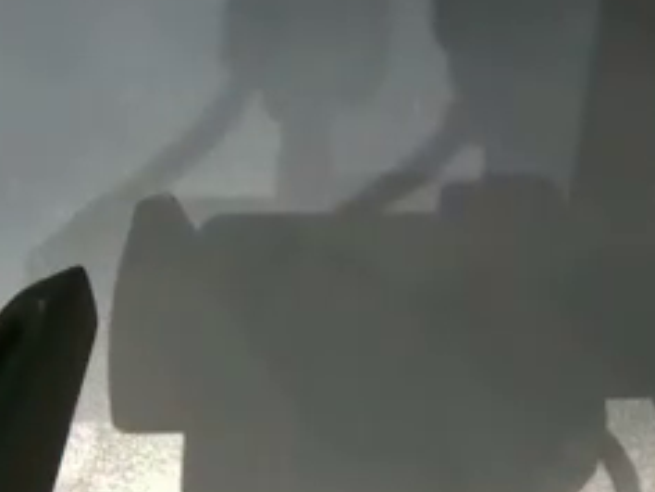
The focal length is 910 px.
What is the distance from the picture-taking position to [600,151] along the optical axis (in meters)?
0.16

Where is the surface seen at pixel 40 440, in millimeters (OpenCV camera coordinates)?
(-35, 24, 111)

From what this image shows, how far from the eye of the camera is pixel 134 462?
0.15 metres

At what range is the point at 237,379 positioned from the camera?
15.6cm

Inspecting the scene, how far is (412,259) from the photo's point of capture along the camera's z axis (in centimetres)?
15.7

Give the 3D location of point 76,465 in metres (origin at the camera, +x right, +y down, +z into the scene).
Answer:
(-0.042, 0.038, 0.156)

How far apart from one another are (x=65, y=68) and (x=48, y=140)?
0.041ft

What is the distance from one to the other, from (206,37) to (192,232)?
3.3 centimetres

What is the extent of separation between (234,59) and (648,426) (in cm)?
9.5

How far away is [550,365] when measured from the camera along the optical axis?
15.5 centimetres

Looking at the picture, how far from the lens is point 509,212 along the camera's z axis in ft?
0.51

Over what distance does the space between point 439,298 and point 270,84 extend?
0.152 ft

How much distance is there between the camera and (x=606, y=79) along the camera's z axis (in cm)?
15.8

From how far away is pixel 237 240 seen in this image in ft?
0.52

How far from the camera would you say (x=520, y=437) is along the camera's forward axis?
15.5 cm

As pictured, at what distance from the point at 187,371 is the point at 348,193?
4.1 centimetres

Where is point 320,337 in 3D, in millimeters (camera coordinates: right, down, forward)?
(-1, 16, 156)
